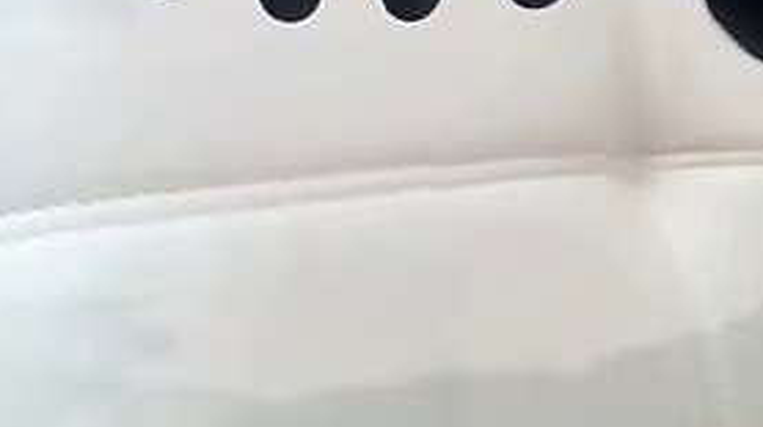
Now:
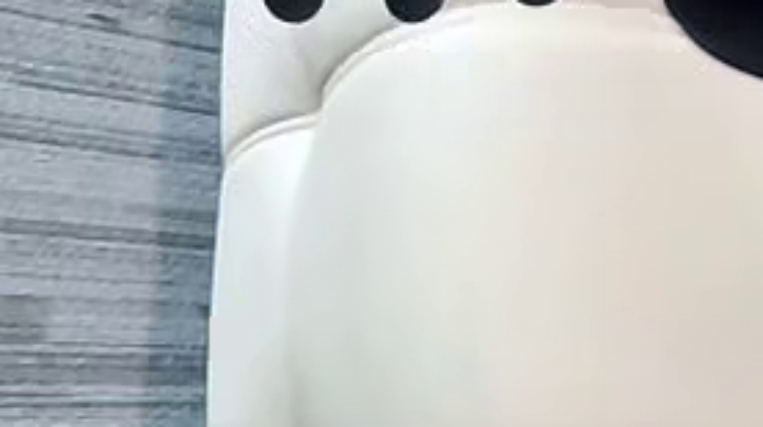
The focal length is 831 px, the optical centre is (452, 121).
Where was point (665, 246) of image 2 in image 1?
out of view
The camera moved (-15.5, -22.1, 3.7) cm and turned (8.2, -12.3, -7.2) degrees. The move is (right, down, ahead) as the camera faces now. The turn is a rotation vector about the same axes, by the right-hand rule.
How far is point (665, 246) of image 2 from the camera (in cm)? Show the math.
Same point in image 1: out of view, so can't triangulate
Depth ≈ 33.5 cm
